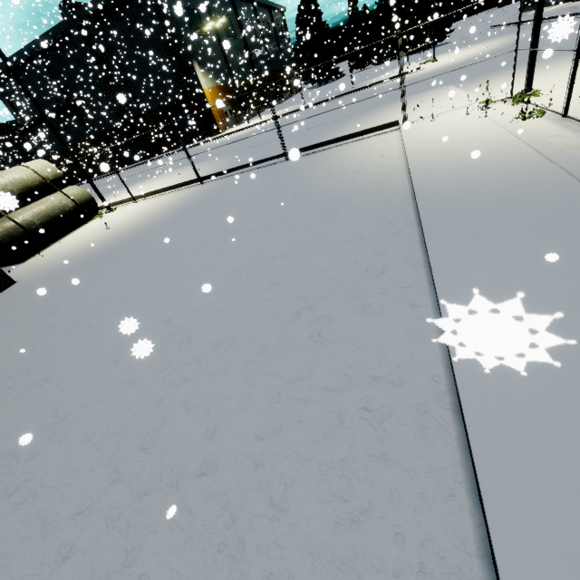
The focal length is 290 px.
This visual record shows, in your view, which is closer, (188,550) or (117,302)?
(188,550)

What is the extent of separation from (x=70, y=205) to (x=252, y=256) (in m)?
15.1

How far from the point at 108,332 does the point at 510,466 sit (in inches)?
265

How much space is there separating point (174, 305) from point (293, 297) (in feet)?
8.85

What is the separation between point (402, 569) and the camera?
2.06 meters

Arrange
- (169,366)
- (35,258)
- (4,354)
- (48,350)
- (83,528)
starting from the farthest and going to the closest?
(35,258) > (4,354) > (48,350) > (169,366) > (83,528)

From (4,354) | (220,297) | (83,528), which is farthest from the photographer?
(4,354)

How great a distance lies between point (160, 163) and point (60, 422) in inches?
187

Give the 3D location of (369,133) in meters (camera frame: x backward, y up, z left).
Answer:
(-13.27, 7.16, -3.63)

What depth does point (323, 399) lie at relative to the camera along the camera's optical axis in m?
3.31

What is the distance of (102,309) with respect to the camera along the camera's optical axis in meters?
7.02

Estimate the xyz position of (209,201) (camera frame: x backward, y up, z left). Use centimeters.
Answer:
(-1212, 369, 335)

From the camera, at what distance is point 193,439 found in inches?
134

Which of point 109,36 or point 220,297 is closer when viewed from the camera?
point 220,297

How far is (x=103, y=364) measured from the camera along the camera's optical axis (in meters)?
5.18

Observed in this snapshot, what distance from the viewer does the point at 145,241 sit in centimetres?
1044

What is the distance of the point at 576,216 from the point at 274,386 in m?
4.97

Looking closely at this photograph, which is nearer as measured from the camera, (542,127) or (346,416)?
(346,416)

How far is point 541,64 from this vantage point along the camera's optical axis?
45.1ft

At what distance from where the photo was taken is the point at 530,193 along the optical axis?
5.05 metres

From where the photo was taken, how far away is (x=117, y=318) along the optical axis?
643 centimetres

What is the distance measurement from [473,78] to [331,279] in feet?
61.5

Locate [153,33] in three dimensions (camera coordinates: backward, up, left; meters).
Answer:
(-32.53, 28.72, 15.30)
